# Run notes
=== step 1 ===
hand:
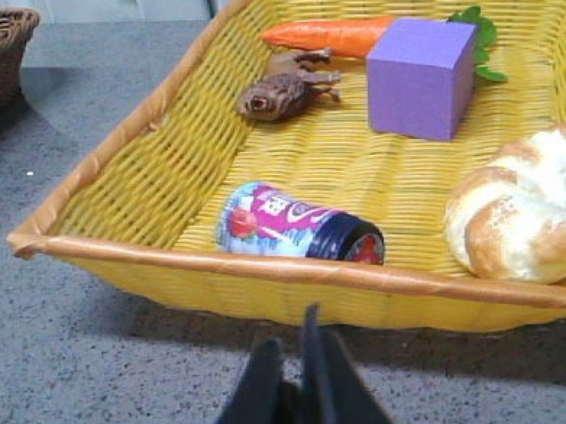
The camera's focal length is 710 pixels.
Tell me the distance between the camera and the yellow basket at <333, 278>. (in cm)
29.7 cm
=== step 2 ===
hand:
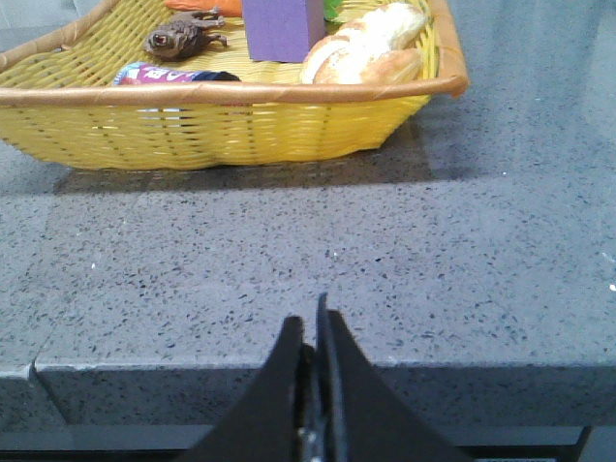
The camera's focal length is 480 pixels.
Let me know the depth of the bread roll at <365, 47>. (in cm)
28.6 cm
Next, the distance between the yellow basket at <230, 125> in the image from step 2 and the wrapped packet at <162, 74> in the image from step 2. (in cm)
7.2 cm
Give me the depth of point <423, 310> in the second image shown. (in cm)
19.2 cm
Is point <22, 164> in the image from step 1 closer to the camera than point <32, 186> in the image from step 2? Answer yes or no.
No
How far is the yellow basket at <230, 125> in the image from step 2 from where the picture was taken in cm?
25.3 cm
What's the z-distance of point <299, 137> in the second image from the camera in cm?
26.3 cm
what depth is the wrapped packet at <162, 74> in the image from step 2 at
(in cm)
29.1 cm
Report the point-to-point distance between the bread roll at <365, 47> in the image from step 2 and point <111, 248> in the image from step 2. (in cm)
18.5 cm
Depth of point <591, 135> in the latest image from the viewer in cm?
29.8 cm
